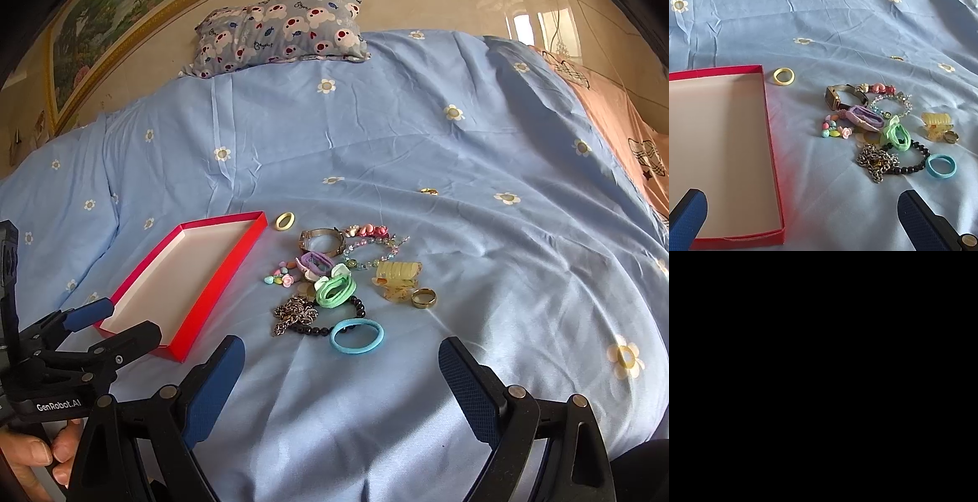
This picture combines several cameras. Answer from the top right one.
| the spot at (x=747, y=239) compared to the spot at (x=890, y=232), nearer | spot at (x=747, y=239) |
| more remote of the spot at (x=729, y=47) and the spot at (x=909, y=100) | spot at (x=729, y=47) |
| more remote of the spot at (x=930, y=157) and the spot at (x=852, y=237) | spot at (x=930, y=157) |
| est. distance the spot at (x=890, y=232) to the spot at (x=683, y=136) (inches) | 10.2 |
| camera-to-spot at (x=683, y=136) distance (inches) | 9.9 |
| true distance the spot at (x=852, y=237) to the spot at (x=747, y=239) (inches) | 3.3 |
| Euclidean distance the spot at (x=930, y=157) to the spot at (x=909, y=100) (inches) | 5.3 |
